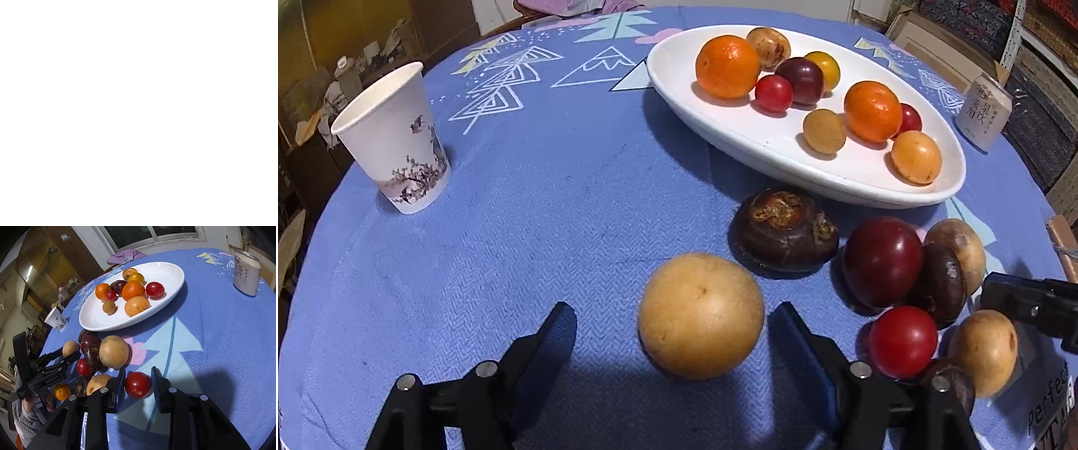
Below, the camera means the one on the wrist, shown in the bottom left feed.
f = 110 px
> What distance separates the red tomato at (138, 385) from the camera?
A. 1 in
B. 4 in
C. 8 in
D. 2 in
B. 4 in
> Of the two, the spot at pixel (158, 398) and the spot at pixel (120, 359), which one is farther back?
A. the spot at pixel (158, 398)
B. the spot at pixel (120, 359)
B. the spot at pixel (120, 359)
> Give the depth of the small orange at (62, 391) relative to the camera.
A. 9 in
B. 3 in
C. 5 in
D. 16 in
C. 5 in
